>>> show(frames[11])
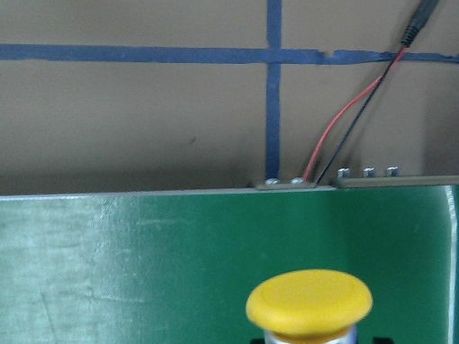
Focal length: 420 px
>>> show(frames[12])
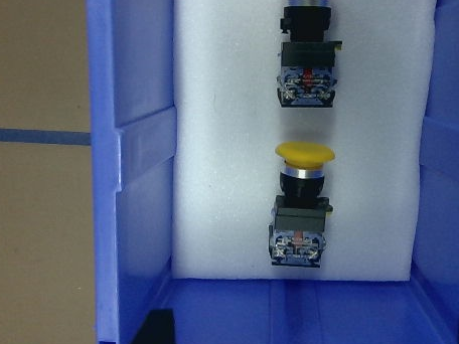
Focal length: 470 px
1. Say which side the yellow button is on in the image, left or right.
Right
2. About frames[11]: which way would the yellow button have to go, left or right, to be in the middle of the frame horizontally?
Left
